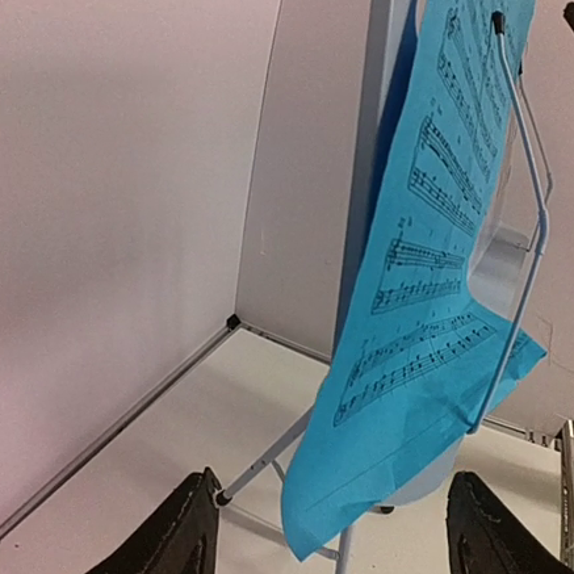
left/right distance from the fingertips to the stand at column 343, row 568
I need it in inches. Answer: Should be 0.3 inches right.
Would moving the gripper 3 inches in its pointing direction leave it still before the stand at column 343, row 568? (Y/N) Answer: Y.
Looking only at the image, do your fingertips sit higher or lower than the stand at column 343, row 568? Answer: The fingertips are higher in the image.
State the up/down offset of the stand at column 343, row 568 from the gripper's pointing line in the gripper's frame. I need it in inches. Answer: Approximately 14.1 inches down.
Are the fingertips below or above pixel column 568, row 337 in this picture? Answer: In the picture, the fingertips are below pixel column 568, row 337.
